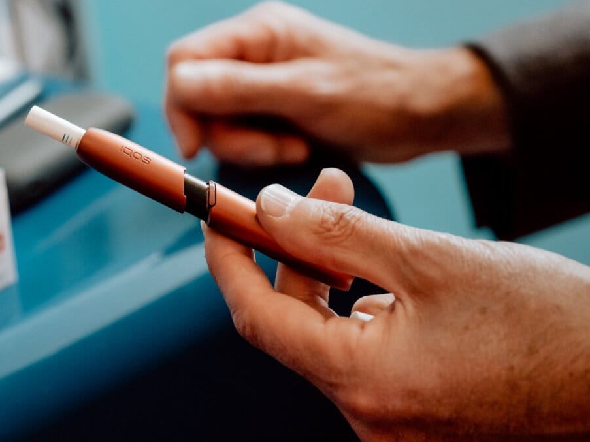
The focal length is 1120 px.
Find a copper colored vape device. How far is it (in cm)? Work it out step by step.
Position in the image: (175, 188)
Endpoints: (31, 111), (349, 282)
Size in pixels = √((349 - 31)² + (282 - 111)²) = 361 px
True size ≈ 11.6 cm
Distance = focal length · true size / size in pixels = 1120 · 11.6 / 361 = 36.0 cm
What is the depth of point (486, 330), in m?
0.34
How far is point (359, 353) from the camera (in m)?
0.34
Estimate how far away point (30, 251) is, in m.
0.43
